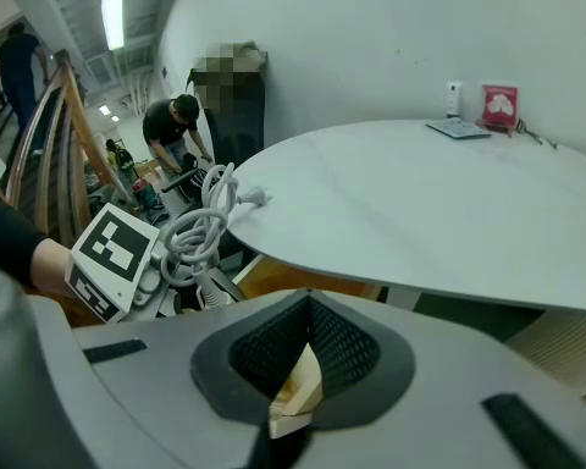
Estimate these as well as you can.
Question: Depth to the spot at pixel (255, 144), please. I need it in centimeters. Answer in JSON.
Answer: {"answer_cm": 82.3}

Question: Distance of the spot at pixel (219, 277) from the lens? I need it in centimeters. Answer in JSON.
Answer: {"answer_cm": 22.8}

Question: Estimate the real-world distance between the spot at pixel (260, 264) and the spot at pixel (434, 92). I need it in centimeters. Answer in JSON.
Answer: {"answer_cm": 65.3}

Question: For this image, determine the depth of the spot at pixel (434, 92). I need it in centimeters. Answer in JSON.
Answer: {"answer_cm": 34.5}

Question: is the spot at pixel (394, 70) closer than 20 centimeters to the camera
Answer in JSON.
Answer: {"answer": false}

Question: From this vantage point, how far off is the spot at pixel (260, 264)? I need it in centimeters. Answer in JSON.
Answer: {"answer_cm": 37.3}

